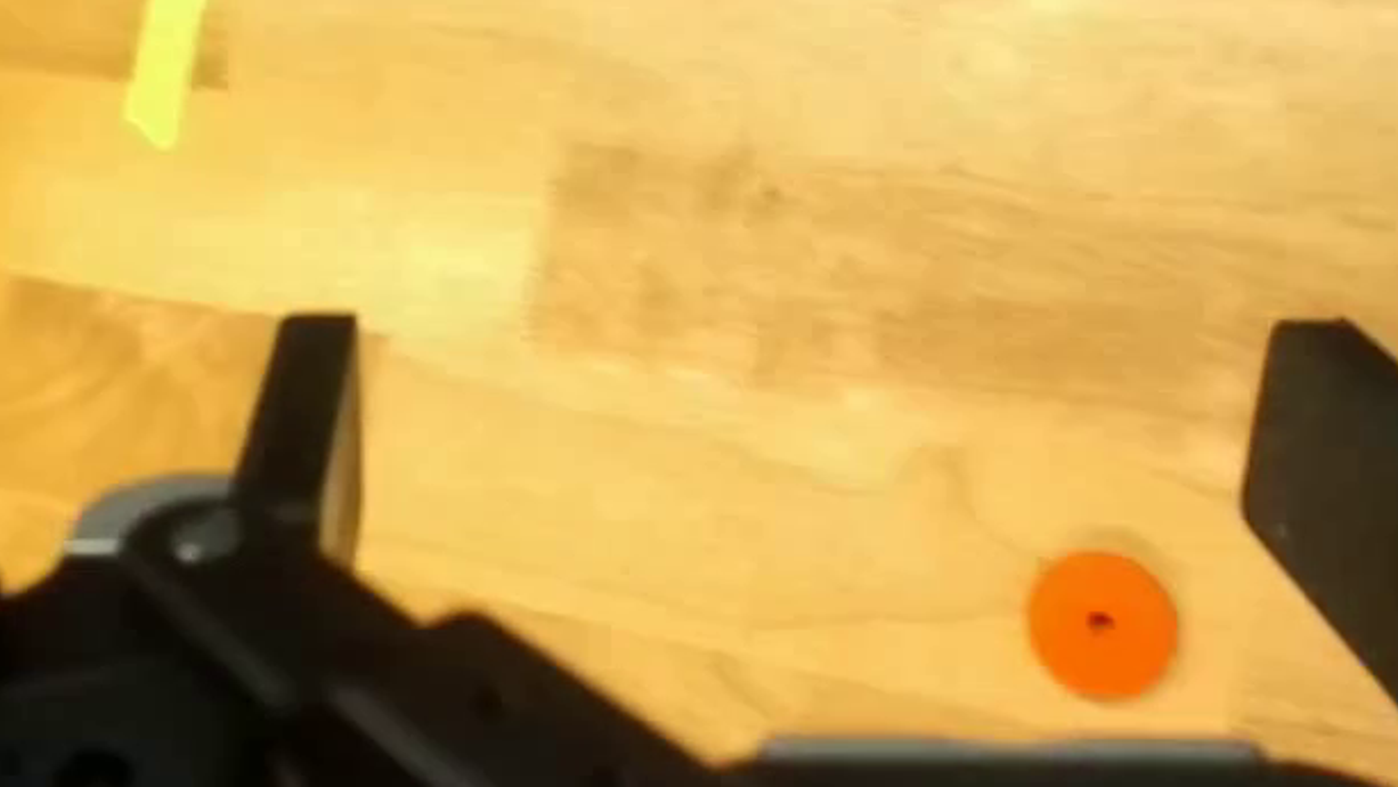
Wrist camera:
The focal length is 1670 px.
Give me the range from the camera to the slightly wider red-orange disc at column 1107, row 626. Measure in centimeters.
~45.4 cm.
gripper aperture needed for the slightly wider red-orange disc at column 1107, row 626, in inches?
~1.5 in.
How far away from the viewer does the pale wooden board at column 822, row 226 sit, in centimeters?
~50.9 cm.
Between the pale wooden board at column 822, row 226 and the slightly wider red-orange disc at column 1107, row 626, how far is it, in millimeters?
~137 mm.
